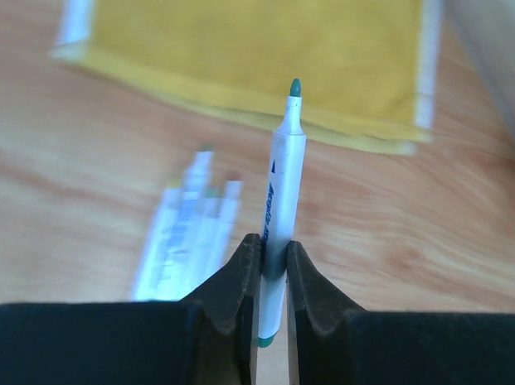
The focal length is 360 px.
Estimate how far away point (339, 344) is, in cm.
3.5
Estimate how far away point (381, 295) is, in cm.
27.7
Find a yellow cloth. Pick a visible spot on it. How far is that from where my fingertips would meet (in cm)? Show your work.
Where the fingertips would meet: at (275, 247), depth ≈ 14.9 cm
Yellow cloth: at (212, 54), depth ≈ 24.2 cm
Forward = object depth − fingertip depth = 24.2 − 14.9 = 9.3 cm
Right of the fingertips ≈ -4.3 cm
Down from the fingertips ≈ -11.9 cm
Straight-line distance = √(forward² + right² + down²) = √(9.3² + (-4.3)² + (-11.9)²) = 15.7 cm
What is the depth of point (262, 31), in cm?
25.2
